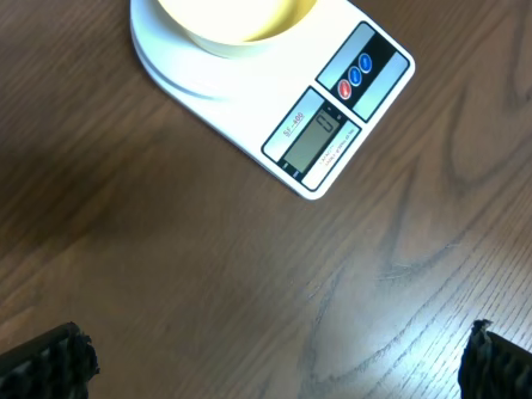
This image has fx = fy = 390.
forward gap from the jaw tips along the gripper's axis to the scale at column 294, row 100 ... 245 mm
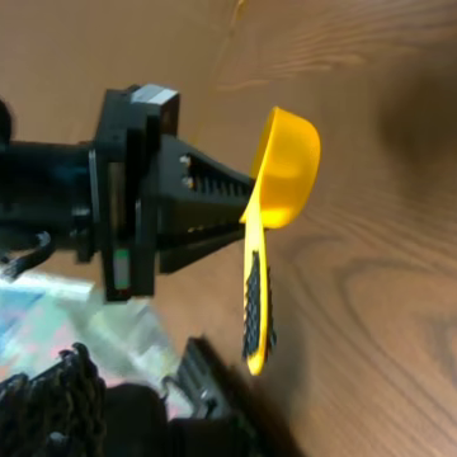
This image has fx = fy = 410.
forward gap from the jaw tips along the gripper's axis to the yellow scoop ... 124 mm
